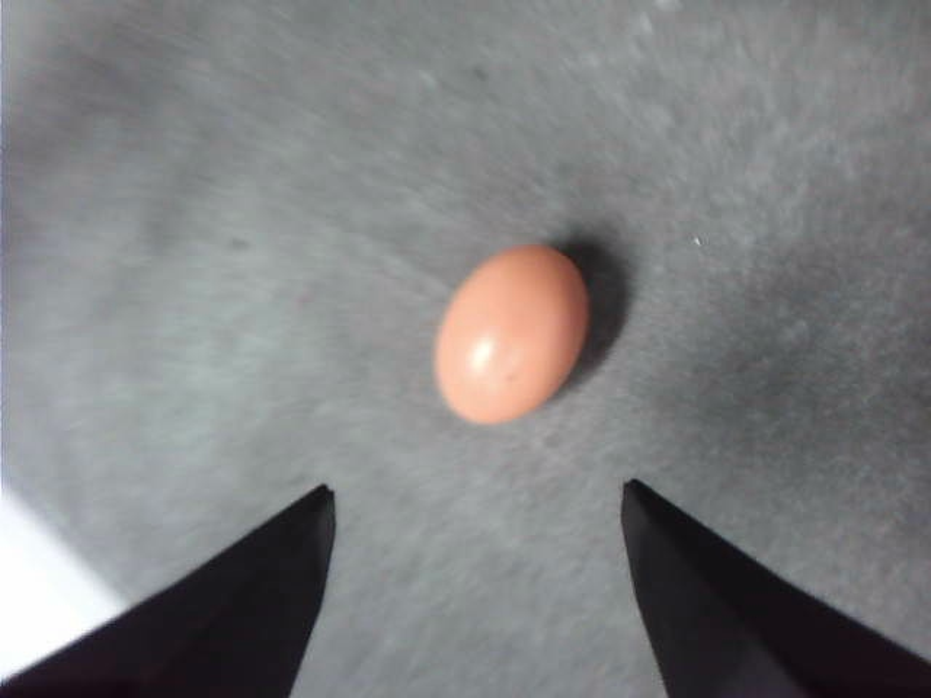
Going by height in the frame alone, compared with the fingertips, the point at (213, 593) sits lower.
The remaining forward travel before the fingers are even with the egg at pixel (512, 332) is 7.5 centimeters.
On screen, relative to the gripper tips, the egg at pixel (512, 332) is higher.
